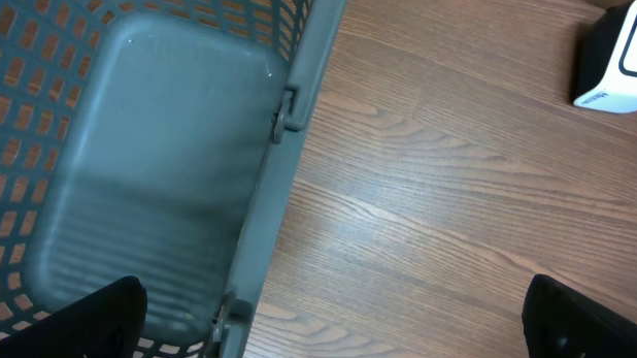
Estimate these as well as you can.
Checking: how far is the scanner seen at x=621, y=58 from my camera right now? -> 39.1 centimeters
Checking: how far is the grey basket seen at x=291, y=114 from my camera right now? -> 15.9 centimeters
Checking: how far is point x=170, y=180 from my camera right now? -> 40.2 centimeters
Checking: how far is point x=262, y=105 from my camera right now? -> 41.3 centimeters
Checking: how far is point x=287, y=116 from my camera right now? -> 15.8 centimeters
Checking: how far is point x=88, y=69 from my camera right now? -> 38.9 centimeters
